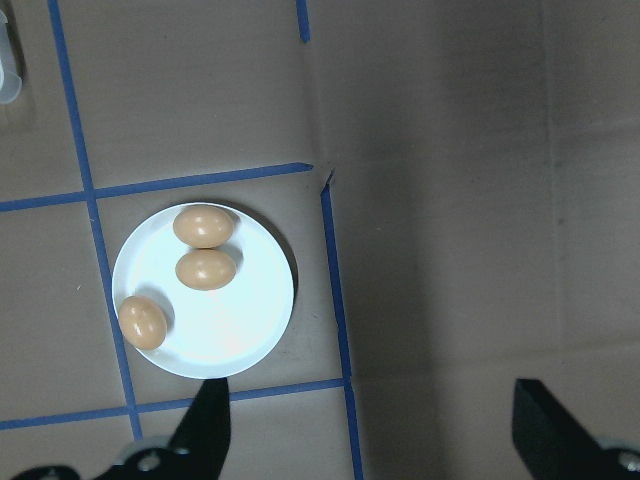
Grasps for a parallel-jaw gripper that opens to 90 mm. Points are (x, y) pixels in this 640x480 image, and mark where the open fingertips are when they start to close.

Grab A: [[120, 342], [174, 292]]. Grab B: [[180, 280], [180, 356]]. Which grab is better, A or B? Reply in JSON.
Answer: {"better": "A", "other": "slips"}

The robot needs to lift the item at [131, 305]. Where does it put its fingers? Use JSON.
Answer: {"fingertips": [[133, 352], [162, 282]]}

